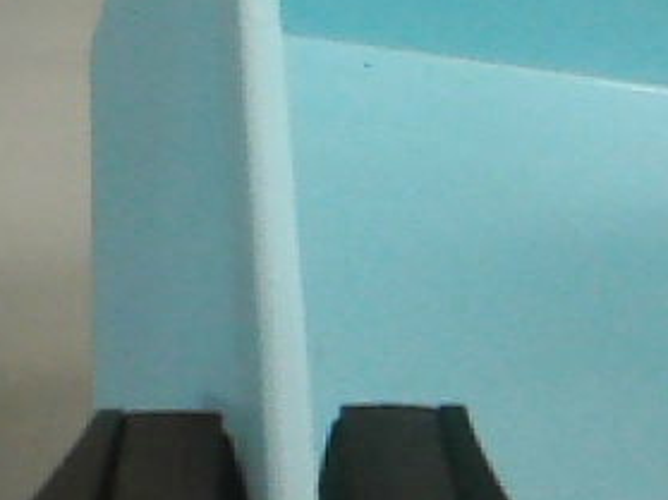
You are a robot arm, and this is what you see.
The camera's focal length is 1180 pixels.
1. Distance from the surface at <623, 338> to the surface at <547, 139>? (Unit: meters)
0.042 m
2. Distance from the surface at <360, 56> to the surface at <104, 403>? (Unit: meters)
0.081 m
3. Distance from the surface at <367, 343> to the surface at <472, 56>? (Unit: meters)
0.072 m
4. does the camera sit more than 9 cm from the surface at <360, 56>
Yes
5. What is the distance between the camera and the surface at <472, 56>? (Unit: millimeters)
237 mm
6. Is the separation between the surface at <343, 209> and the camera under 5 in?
No
